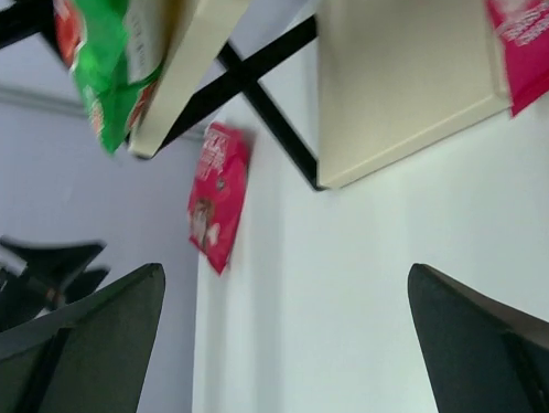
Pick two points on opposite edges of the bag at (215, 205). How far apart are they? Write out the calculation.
Physical size ≈ 23.7 cm
Edges: (204, 253), (233, 128)
Apparent size = √((233 − 204)² + (253 − 128)²) = 128 px
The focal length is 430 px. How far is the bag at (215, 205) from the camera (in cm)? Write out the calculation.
Distance from the camera = focal length × physical size ÷ apparent size = 430 × 23.7 ÷ 128 = 79.6 cm
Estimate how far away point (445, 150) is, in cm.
36.6
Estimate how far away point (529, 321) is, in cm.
9.1
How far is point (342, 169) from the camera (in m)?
0.46
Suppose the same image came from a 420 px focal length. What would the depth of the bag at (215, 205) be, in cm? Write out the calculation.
Distance from the camera = focal length × physical size ÷ apparent size = 420 × 23.7 ÷ 128 = 77.8 cm
